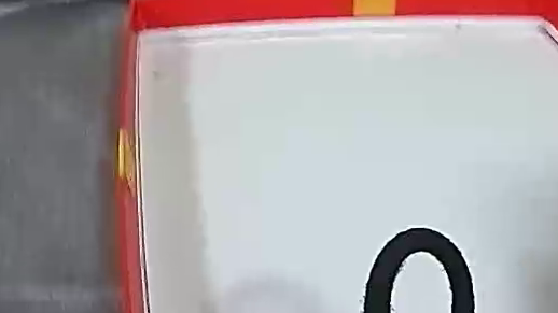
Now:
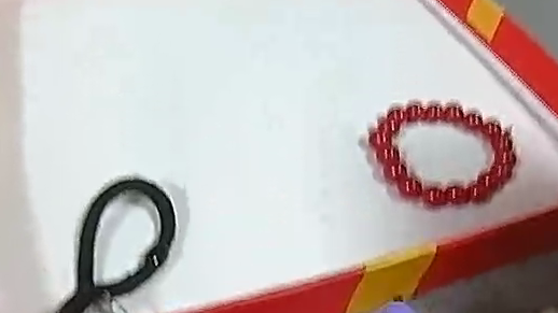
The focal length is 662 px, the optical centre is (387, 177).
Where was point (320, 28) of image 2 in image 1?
[507, 119]
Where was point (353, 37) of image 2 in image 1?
[540, 132]
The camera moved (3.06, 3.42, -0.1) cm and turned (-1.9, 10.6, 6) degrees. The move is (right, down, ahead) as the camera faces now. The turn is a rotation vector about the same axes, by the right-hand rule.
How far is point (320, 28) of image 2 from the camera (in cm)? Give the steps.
Same point in image 1: (507, 119)
Lens distortion: small
Corrected for the turn = (507, 119) rotated by (1.9, -10.6, -6) degrees = (376, 92)
Disparity in y = 92 - 28 = 64 px
Pixels from centre = 92 - 177 = -85 px
Depth = (focal length * move down - pixels from centre * move ahead) / disparity = (662 * 3.42 - (-85) * (-0.1)) / 64 = (2264.04 - 8.5) / 64 = 2255.54 / 64 = 35.2 cm
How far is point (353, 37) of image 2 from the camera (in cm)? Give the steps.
Same point in image 1: (540, 132)
Lens distortion: small
Corrected for the turn = (540, 132) rotated by (1.9, -10.6, -6) degrees = (409, 102)
Disparity in y = 102 - 37 = 65 px
Pixels from centre = 102 - 177 = -75 px
Depth = (focal length * move down - pixels from centre * move ahead) / disparity = (662 * 3.42 - (-75) * (-0.1)) / 65 = (2264.04 - 7.5) / 65 = 2256.54 / 65 = 34.7 cm
